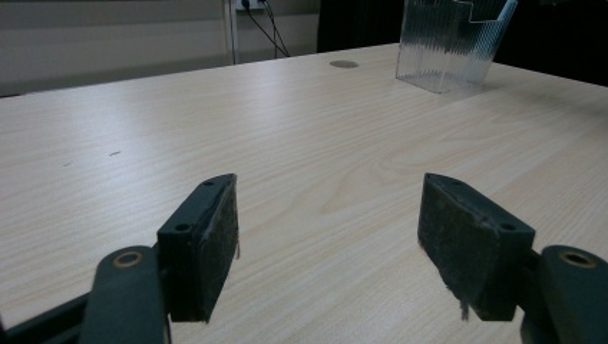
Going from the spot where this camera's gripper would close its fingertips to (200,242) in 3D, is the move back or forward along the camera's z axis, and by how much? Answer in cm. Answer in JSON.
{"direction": "back", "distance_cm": 4.7}

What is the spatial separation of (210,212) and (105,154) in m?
0.217

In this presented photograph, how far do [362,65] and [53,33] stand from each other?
1178 millimetres

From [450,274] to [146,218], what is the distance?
168 millimetres

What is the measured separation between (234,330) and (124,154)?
0.180 meters

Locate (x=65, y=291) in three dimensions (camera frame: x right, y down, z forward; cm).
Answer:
(-11.0, 5.5, 14.2)

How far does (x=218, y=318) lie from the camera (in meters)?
0.134

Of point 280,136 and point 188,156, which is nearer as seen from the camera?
point 188,156

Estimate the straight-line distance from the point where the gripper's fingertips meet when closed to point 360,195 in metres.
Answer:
0.102

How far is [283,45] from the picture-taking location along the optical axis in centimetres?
161.6

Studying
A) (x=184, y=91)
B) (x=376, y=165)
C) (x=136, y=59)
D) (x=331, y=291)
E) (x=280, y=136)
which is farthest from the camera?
(x=136, y=59)

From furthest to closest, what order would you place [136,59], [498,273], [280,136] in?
1. [136,59]
2. [280,136]
3. [498,273]

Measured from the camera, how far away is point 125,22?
1185 mm

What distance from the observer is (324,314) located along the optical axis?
0.453 ft

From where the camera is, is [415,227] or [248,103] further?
[248,103]

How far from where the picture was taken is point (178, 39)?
1324 mm

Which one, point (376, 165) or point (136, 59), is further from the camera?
point (136, 59)

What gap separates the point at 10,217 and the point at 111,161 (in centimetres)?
6.9

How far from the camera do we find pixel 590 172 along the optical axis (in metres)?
0.247

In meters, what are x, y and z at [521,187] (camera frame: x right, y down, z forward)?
(0.159, 0.011, 0.227)

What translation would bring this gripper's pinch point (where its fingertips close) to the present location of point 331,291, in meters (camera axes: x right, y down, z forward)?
(0.004, 0.049, 0.034)

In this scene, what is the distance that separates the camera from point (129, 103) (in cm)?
33.3

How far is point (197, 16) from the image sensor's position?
1325 millimetres

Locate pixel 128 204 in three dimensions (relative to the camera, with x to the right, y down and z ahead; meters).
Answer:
(-0.111, 0.020, 0.195)

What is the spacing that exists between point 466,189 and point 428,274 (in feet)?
0.289

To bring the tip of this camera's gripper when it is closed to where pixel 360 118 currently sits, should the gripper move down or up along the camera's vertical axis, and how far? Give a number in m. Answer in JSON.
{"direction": "up", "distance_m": 0.063}

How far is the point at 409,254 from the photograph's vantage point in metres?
0.169
